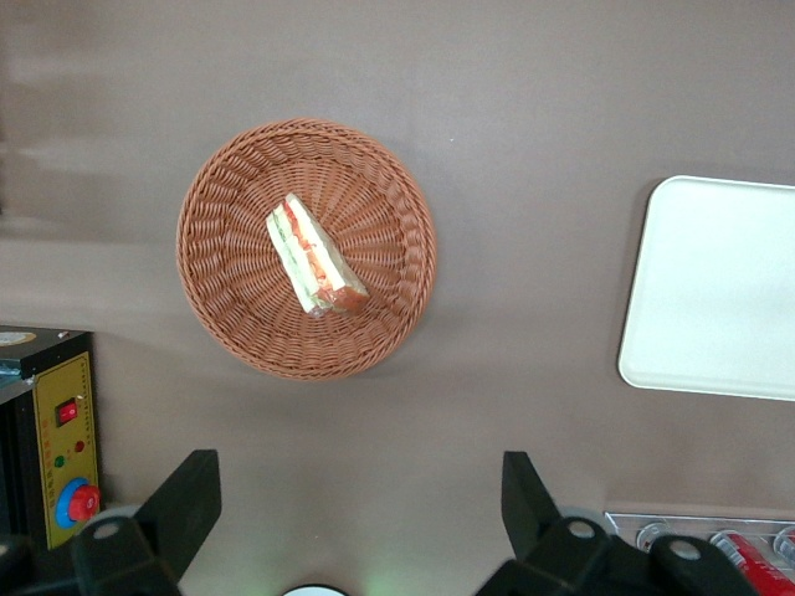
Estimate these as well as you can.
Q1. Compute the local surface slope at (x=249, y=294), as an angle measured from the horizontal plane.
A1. 2 deg

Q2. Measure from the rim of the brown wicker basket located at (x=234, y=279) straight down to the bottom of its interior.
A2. 4 centimeters

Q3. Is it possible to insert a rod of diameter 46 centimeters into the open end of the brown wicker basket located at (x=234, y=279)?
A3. no

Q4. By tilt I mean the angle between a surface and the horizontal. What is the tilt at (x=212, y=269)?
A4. 53 deg

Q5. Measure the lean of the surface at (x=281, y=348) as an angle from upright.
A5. 39 deg

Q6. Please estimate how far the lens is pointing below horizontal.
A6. 79 deg

